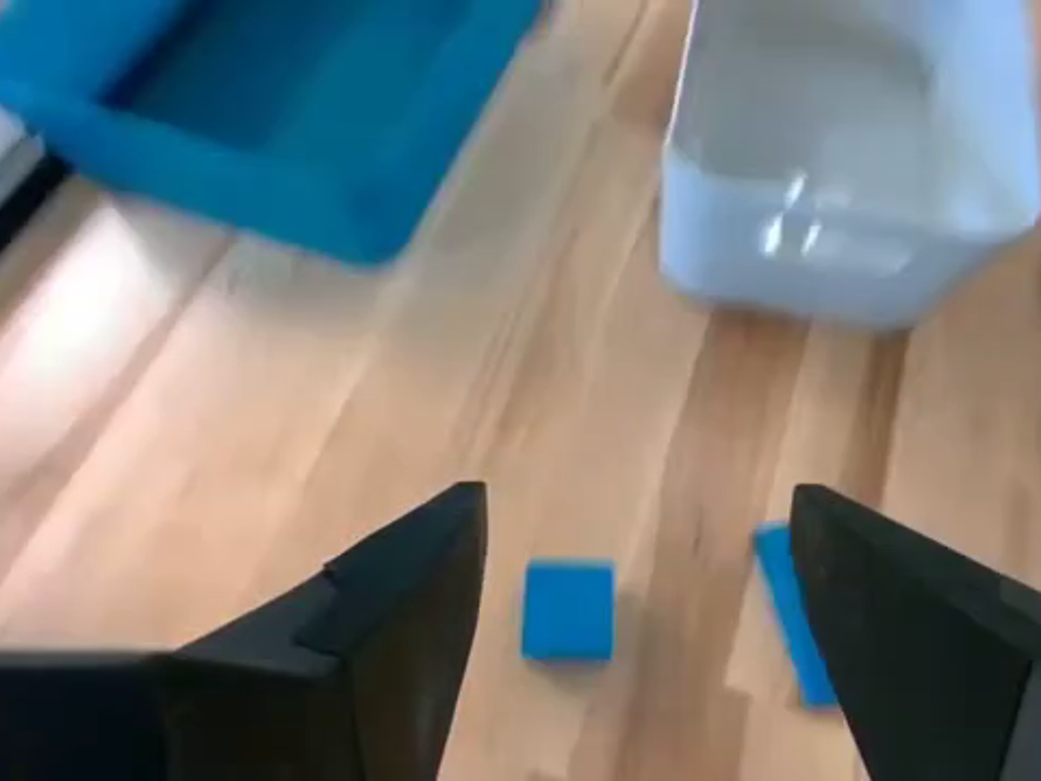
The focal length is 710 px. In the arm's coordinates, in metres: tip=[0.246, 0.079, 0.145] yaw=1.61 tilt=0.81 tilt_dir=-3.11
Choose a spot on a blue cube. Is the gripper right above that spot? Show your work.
Blue cube: at (567, 612)
Going straight down, the gripper lands at: (617, 640)
Gap right in the picture ≈ -0.017 m
Gap up in the picture ≈ 0.009 m
Picture right, in the arm's axes = (cos(yaw), sin(yaw)) = (cos(1.61), sin(1.61)) = (-0.039, 0.999)
Picture up, in the arm's axes = (-sin(yaw), cos(yaw)) = (-0.999, -0.039)
Move = gap right × picture right + gap up × picture up = -0.017 × (-0.039, 0.999) + 0.009 × (-0.999, -0.039) = (-0.008, -0.017) m
Target = tip + move = (0.246, 0.079) + (-0.008, -0.017) = (0.238, 0.062) m
Distance to move = √((-0.008)² + (-0.017)²) = 0.019 m
Lined up (within 0.02 m)? 0.019 < 0.02, so yes
